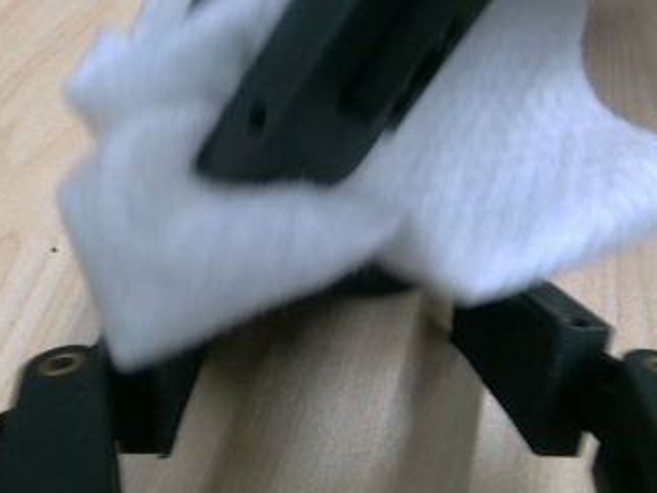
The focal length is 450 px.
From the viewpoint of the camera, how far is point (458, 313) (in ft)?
0.307

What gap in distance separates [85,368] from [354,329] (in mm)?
66

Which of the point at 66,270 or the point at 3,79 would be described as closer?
the point at 66,270

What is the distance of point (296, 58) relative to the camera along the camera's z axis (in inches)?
1.95

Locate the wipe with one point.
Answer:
(516,194)

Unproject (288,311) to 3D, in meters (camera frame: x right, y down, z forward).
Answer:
(-0.010, 0.016, 0.109)

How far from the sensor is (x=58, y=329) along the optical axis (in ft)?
0.335

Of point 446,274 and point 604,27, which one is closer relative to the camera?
point 446,274

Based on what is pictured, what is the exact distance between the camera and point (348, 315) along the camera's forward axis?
0.359ft

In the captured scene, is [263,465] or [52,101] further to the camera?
[52,101]

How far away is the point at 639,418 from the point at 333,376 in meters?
0.063

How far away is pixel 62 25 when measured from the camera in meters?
0.143

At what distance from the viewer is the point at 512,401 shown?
6.9 centimetres

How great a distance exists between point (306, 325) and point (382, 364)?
0.020 meters

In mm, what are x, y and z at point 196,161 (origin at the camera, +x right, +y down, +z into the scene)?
(-16, -10, 53)

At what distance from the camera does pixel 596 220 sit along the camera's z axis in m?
0.069

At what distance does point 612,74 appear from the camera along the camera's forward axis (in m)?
0.150

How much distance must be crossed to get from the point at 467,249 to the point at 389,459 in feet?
0.184
